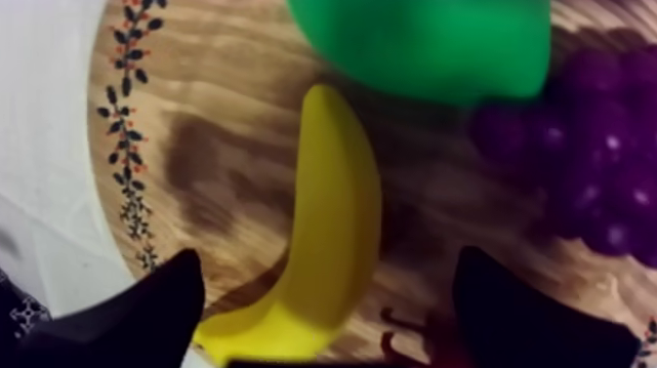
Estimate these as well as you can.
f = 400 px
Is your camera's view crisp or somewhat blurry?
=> Somewhat blurry
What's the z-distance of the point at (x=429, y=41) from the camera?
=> around 77 mm
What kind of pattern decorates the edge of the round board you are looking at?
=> Dark leafy sprigs with small red accents
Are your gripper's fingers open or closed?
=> The gripper's fingers are open, with a gap between them.
